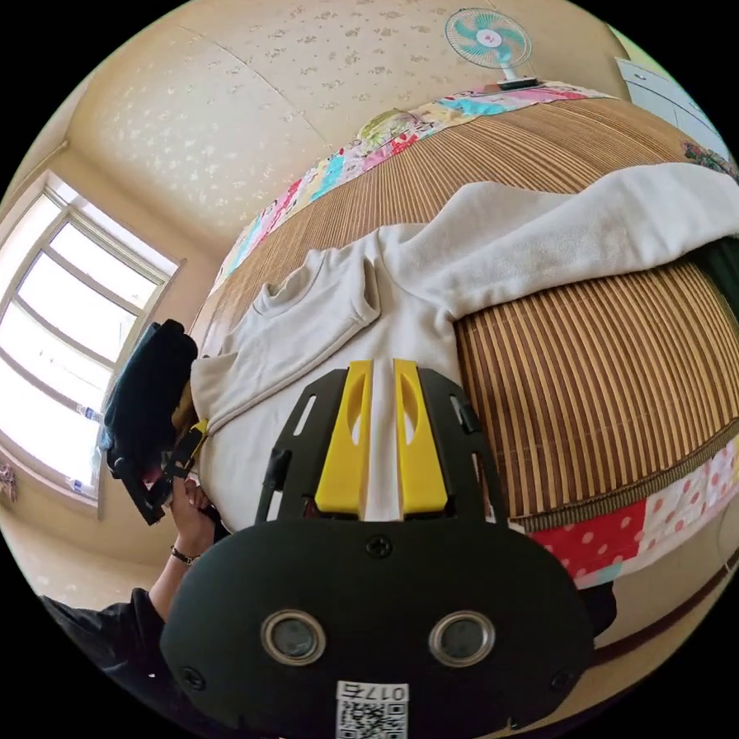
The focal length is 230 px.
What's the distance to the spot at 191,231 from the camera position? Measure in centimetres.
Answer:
141.9 centimetres
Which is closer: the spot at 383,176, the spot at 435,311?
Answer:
the spot at 435,311
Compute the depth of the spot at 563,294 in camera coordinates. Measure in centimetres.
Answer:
14.9 centimetres
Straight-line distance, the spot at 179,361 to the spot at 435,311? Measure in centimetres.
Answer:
64.9 centimetres
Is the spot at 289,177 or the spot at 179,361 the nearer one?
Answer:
the spot at 179,361
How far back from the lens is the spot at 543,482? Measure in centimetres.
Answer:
11.4 centimetres
